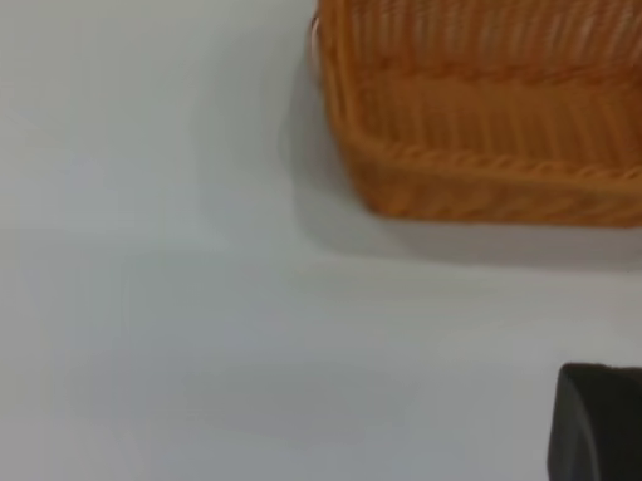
### How much distance separates the camera from point column 223, row 88 (mm)?
601 millimetres

### how far between point column 135, row 147 and point column 223, row 88
(Unit: mm)
86 millimetres

### Can you tell how far point column 511, row 472 is from the camera (mm)?
451 millimetres

### distance from camera to point column 137, row 384 (mm)?
457 millimetres

### the depth at point column 224, row 81 (mm)?
605 millimetres

### What is the Euclidean distance between point column 511, row 472 and point column 137, row 384 (mm)?
226 millimetres

### Find the depth of point column 348, row 310. (Unit: mm)
500 millimetres

### please estimate depth for point column 135, row 147
(Unit: mm)
567 millimetres

